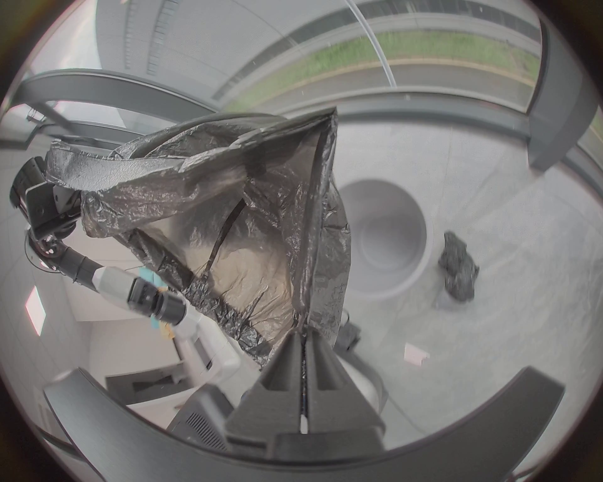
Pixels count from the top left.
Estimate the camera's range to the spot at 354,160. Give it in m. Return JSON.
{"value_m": 0.516}

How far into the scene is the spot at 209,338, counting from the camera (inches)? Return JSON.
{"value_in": 12.8}

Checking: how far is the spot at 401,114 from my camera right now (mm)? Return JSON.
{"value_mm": 383}

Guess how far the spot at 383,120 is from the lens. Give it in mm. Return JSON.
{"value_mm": 440}

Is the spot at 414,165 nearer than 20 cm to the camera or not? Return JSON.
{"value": false}

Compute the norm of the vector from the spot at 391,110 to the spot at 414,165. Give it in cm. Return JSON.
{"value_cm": 19.9}

